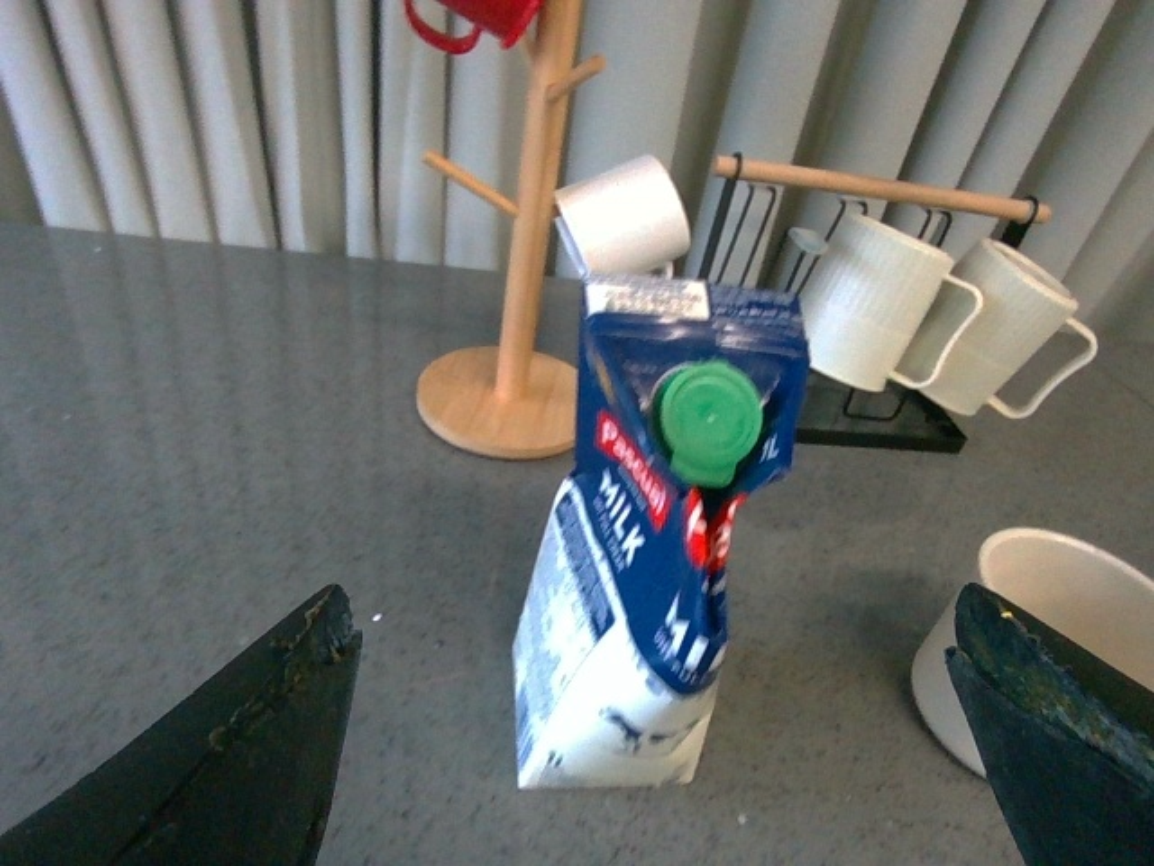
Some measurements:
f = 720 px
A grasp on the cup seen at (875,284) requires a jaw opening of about 103 mm.
